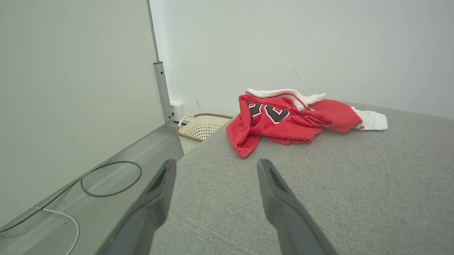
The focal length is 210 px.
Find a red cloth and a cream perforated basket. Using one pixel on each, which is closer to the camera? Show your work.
Red cloth: pixel (289, 124), depth ≈ 31.6 cm
Cream perforated basket: pixel (206, 122), depth ≈ 92.7 cm
Comparison: 31.6 < 92.7
Answer: red cloth
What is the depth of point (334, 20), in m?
0.55
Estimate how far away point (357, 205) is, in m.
0.22
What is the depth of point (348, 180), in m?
0.24
